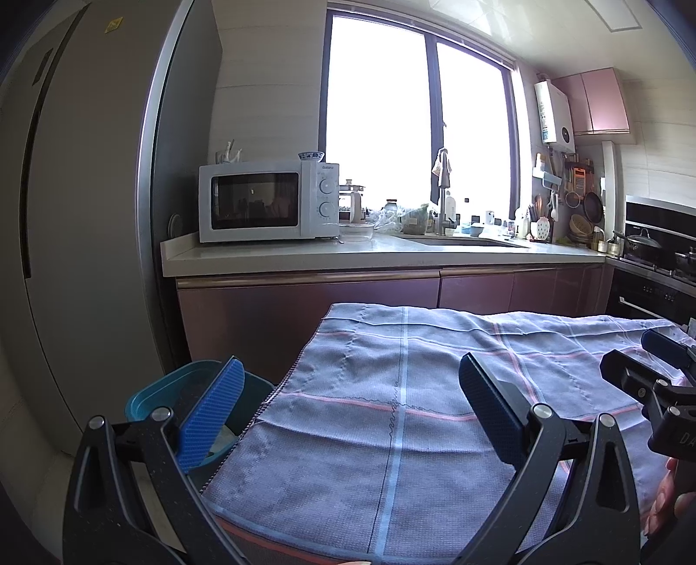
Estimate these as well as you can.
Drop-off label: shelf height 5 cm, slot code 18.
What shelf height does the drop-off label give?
The label gives a shelf height of 5 cm.

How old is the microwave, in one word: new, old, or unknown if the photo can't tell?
Unknown

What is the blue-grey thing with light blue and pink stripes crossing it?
It is a checked cloth spread over a table.

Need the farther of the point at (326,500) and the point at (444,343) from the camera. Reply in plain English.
Given the point at (326,500) and the point at (444,343), the farther one from the lens is the point at (444,343).

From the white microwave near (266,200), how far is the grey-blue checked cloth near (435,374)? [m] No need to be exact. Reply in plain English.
The actual distance between the white microwave near (266,200) and the grey-blue checked cloth near (435,374) is close to 0.68 meters.

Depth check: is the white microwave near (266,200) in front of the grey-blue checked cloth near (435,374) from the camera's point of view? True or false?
false

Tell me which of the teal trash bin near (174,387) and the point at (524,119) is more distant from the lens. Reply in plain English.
Of the two, the teal trash bin near (174,387) and the point at (524,119), the farther is the point at (524,119).

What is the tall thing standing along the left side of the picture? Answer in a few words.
A grey fridge

